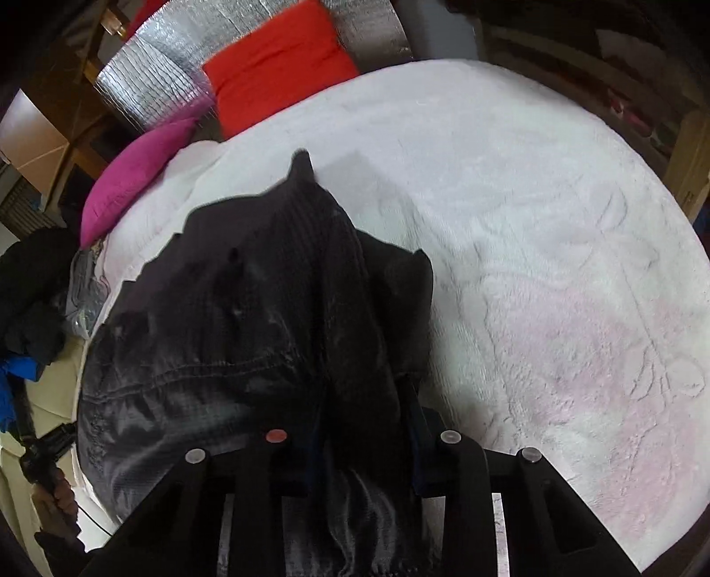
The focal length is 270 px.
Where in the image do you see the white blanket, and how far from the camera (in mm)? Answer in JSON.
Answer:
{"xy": [554, 266], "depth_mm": 132}

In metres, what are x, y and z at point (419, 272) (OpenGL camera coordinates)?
(0.030, 0.020, -0.134)

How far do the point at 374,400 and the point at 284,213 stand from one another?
122 millimetres

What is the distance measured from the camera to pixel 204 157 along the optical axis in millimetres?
478

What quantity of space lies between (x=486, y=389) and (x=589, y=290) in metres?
0.088

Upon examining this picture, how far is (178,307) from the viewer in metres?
0.142

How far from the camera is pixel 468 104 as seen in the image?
23.1cm

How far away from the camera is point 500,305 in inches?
5.41

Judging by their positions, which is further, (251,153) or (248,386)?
(251,153)

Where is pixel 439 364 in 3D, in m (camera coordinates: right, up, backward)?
(0.042, -0.027, -0.138)

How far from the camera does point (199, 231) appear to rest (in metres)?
0.204

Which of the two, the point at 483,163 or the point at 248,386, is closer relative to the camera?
the point at 248,386

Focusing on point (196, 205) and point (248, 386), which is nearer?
point (248, 386)

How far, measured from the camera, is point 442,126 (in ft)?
0.736

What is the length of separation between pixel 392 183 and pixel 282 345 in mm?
164

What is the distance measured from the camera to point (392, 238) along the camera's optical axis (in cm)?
18.6

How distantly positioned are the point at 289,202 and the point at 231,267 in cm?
5.6

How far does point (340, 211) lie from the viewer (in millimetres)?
161
